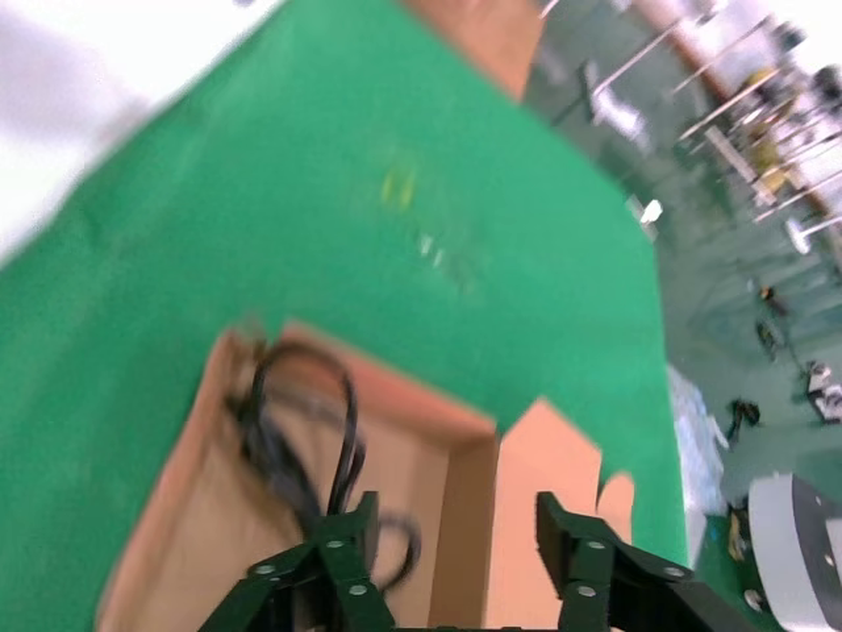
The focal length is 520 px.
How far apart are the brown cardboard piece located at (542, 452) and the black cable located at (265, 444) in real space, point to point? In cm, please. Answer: 22.4
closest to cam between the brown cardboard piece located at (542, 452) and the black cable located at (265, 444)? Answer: black cable
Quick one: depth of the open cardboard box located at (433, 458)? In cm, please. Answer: 40.6
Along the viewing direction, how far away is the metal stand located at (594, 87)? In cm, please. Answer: 311.6
